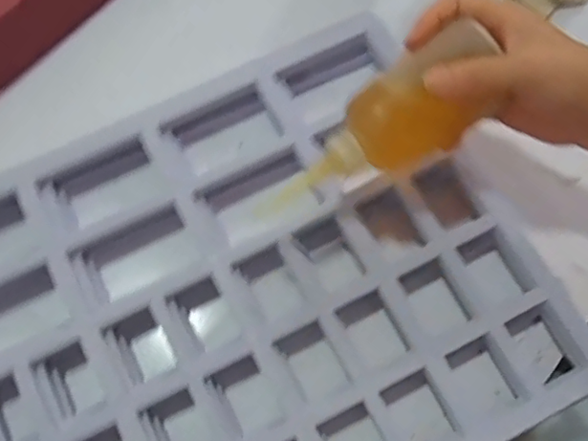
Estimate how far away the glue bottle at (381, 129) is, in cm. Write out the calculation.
Edges: (265, 214), (488, 30)
True size ≈ 18.7 cm
Size in pixels = √((488 - 265)² + (214 - 30)²) = 289 px
Focal length ≈ 550 px
Distance from the camera = focal length · true size / size in pixels = 550 · 18.7 / 289 = 35.6 cm
